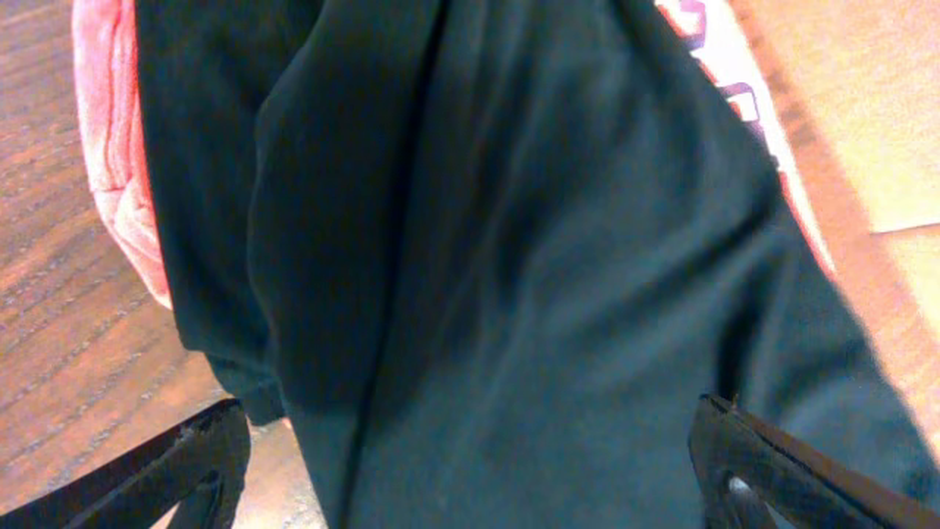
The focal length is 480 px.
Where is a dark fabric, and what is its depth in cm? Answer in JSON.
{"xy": [488, 256], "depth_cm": 17.4}
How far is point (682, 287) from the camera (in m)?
0.196
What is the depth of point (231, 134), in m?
0.156
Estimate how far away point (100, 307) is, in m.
0.153
